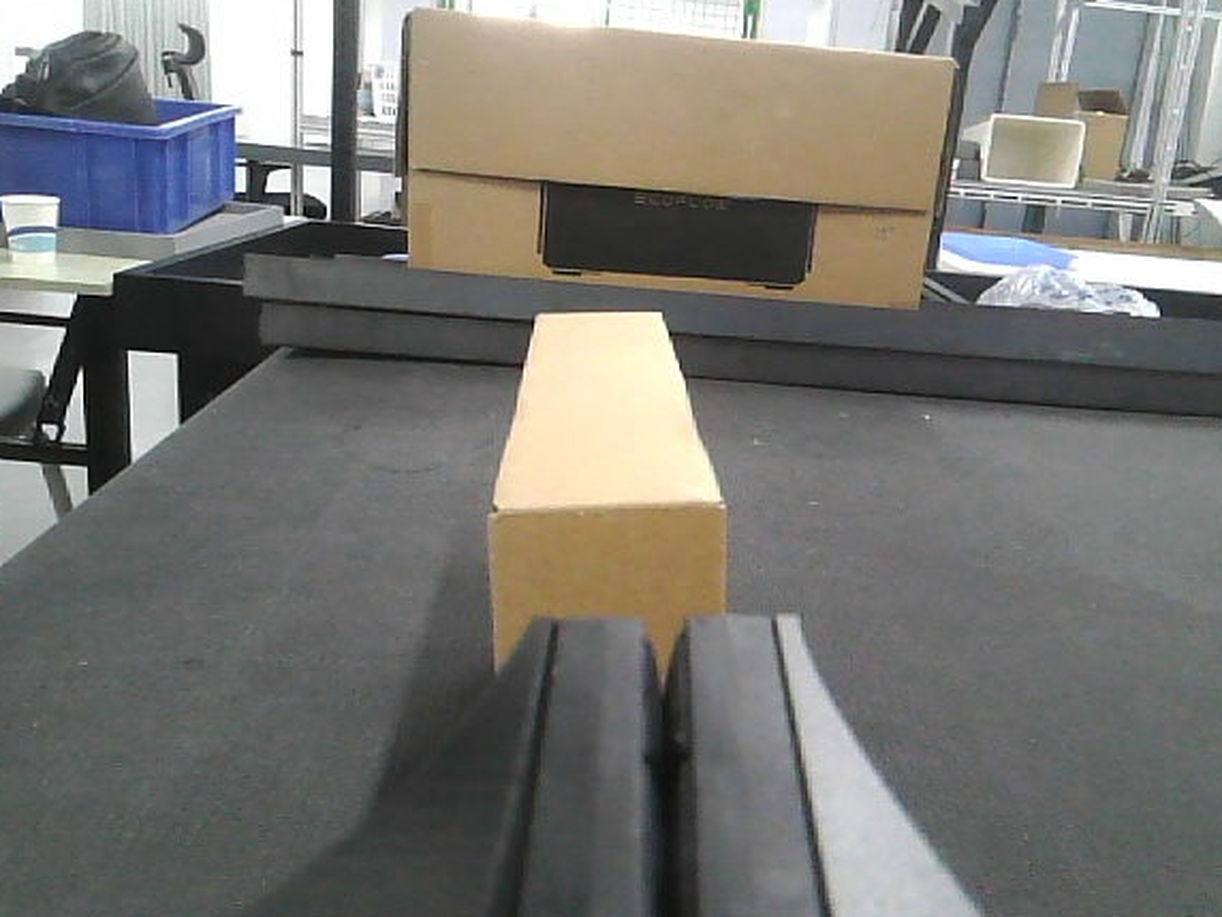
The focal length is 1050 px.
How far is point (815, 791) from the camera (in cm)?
8.6
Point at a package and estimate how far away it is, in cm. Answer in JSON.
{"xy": [609, 456], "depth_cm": 27.4}
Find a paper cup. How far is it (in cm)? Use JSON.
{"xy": [28, 225], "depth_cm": 144.8}
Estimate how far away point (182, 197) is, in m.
1.667
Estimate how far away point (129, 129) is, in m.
1.543
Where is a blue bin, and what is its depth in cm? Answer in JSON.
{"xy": [103, 157], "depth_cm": 155.2}
